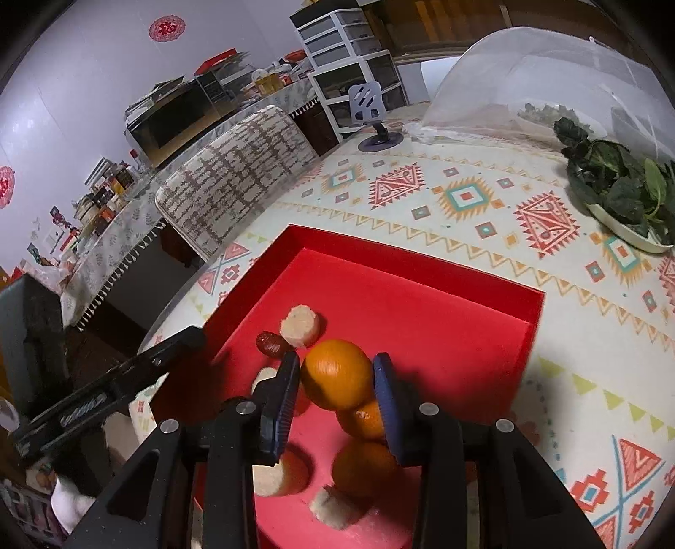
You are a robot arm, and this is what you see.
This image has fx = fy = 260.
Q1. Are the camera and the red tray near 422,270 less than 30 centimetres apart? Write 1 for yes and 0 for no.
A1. 1

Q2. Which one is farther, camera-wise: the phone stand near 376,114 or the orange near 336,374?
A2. The phone stand.

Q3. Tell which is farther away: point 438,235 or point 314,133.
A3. Point 314,133.

